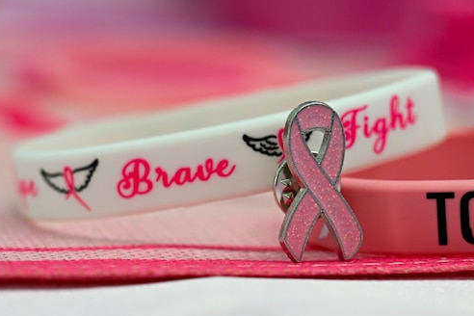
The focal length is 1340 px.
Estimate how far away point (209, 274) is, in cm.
19.4
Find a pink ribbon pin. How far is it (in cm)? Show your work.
Position in the image: (316, 182)
Endpoints: (312, 101), (343, 259)
Apparent size = sqrt((343 - 312)**2 + (259 - 101)**2) = 161 px
True size ~ 2.4 cm
Depth = focal length * true size / apparent size = 1340 * 2.4 / 161 = 20.0 cm
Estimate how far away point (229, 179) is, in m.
0.206
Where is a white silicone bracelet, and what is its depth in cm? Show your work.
Position in the image: (219, 145)
Endpoints: (19, 186), (441, 102)
Apparent size = sqrt((441 - 19)**2 + (186 - 102)**2) = 430 px
True size ~ 6.9 cm
Depth = focal length * true size / apparent size = 1340 * 6.9 / 430 = 21.5 cm
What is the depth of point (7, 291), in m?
0.193
